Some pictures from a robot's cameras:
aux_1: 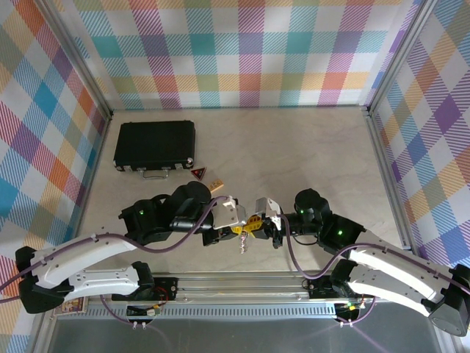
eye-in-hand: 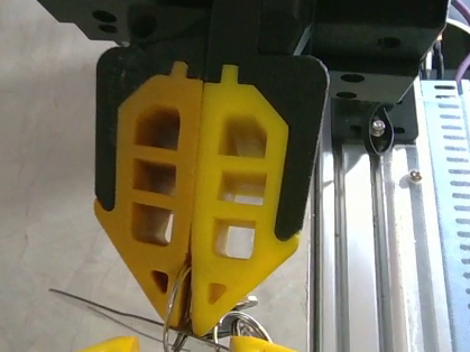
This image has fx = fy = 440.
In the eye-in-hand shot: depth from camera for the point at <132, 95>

About 10.1 centimeters

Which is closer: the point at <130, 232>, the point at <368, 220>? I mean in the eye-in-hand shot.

The point at <130, 232>

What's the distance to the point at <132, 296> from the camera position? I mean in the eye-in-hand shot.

About 33.4 centimeters

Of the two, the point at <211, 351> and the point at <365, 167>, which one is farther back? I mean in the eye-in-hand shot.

The point at <365, 167>

